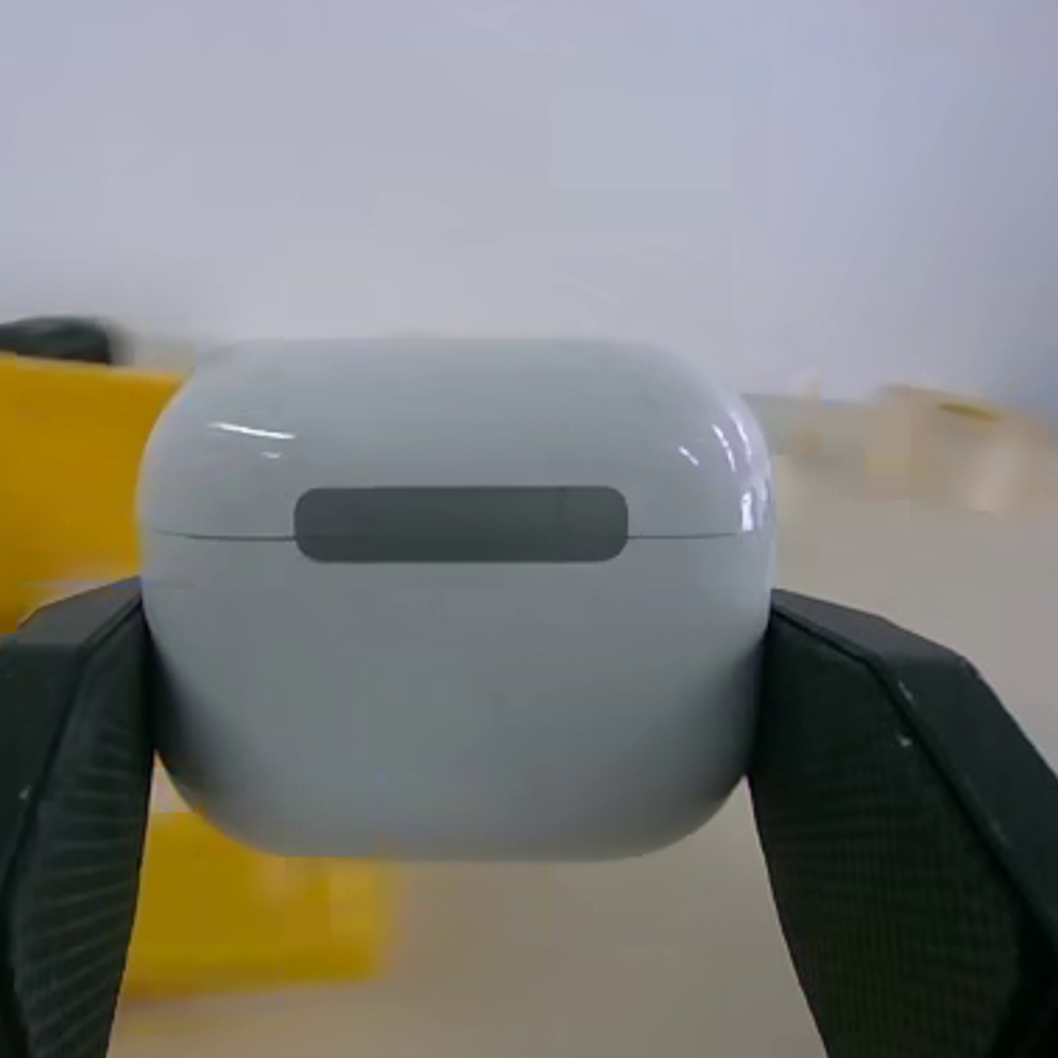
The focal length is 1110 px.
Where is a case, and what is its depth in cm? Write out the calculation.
Location: (462, 587)
Endpoints: (143, 598), (769, 598)
Size in the image = 769 - 143 = 626 px
True size ≈ 5.0 cm
Distance = focal length * true size / size in the image = 1110 * 5.0 / 626 = 8.9 cm
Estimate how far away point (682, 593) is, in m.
0.085
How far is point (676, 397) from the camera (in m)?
0.085
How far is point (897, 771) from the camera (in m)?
0.070
